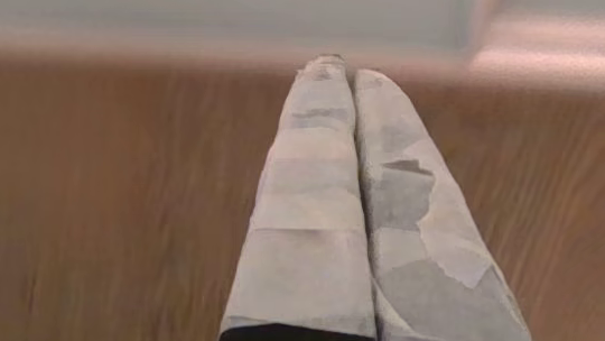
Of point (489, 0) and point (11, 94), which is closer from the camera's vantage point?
point (489, 0)

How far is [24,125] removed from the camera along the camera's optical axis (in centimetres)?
81.2

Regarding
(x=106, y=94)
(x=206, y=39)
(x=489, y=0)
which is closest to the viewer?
(x=489, y=0)

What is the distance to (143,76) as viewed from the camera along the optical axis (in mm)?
793

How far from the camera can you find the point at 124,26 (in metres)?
0.69

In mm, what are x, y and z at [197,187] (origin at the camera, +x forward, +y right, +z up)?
(777, -114, -18)

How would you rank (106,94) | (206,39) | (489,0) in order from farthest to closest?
(106,94)
(206,39)
(489,0)

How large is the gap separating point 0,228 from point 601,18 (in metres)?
0.65

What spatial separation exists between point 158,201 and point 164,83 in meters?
0.13

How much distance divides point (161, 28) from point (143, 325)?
317 mm

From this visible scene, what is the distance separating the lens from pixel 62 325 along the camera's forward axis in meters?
0.79

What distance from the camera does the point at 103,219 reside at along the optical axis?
79.0 cm

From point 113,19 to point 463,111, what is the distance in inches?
14.18

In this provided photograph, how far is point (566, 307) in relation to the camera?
0.72 meters

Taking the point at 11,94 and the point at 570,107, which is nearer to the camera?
the point at 570,107

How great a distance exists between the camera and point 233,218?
0.77 metres

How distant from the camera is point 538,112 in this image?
2.392 ft

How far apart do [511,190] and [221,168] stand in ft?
0.99

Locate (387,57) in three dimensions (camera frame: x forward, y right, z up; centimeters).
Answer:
(69.6, 8.1, 11.0)

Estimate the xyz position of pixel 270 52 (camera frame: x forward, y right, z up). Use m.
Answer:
(0.718, -0.033, 0.119)

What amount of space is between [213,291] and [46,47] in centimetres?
32.4

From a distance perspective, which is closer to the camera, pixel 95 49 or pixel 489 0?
pixel 489 0

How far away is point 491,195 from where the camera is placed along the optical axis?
732 mm
